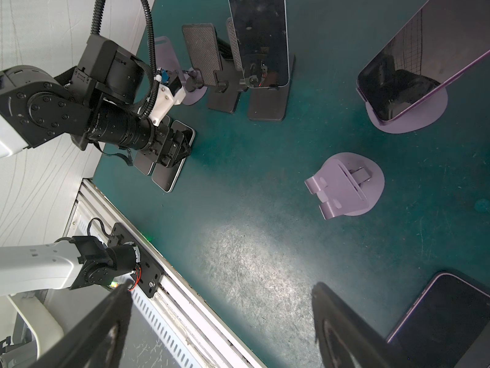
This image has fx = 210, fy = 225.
the lilac stand at (426, 113) lateral displacement from the fingertips	Right 27 centimetres
the purple phone stand at (346, 184) depth estimate	22 centimetres
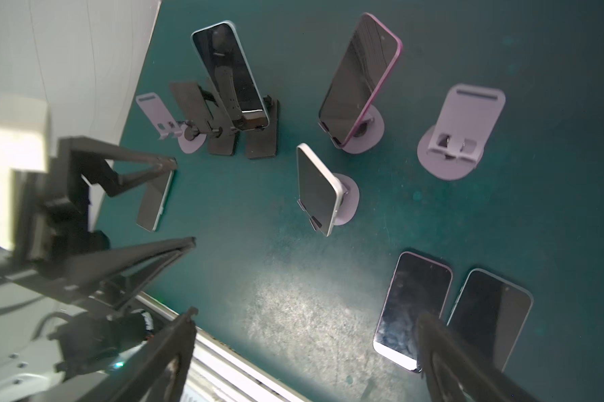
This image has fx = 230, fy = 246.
the lilac stand at (352, 192) lateral displacement from the fingertips	Right 8 centimetres
the lilac stand at (352, 192) depth estimate	38 centimetres
